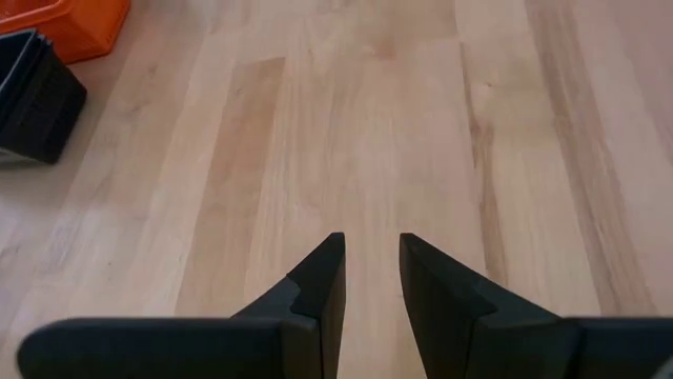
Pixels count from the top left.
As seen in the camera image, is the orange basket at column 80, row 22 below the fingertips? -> No.
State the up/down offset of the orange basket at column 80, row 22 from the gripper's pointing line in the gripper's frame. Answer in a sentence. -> Measured in the wrist cam image, the orange basket at column 80, row 22's vertical distance from the end effector's aim line is 10.0cm up.
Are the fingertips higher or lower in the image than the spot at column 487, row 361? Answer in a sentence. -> The fingertips are higher in the image.
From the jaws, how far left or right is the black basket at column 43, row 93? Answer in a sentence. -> The off-center distance of the black basket at column 43, row 93 from the gripper centerline is 27.3cm to the left.
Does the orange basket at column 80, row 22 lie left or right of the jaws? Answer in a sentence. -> Relative to my fingers, the orange basket at column 80, row 22 is on my left.
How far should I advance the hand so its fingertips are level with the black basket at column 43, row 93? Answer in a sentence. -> In the pointing direction, the distance still to close between the jaws and the black basket at column 43, row 93 is 21.3cm.
